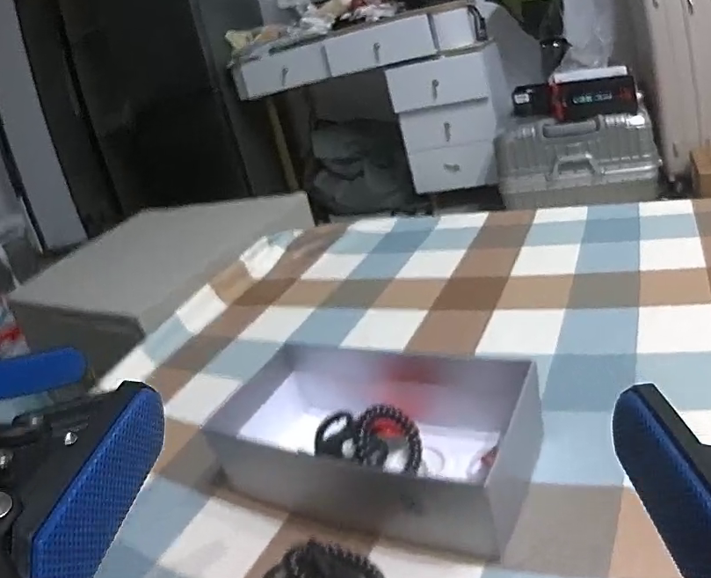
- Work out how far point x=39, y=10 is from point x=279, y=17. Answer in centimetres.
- Roughly 134.5 centimetres in a straight line.
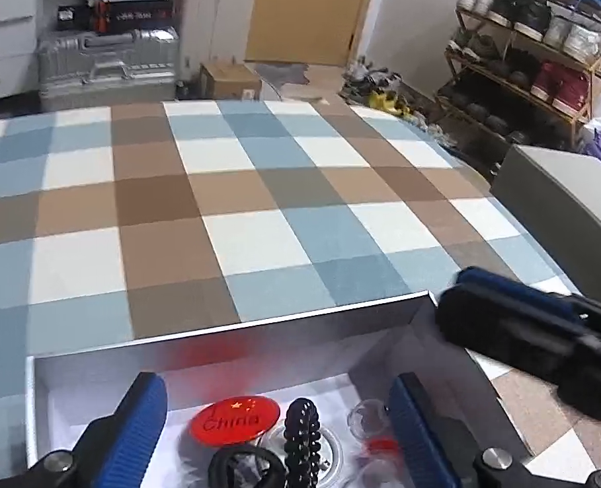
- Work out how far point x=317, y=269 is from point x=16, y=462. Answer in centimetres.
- Roughly 22.4 centimetres in a straight line.
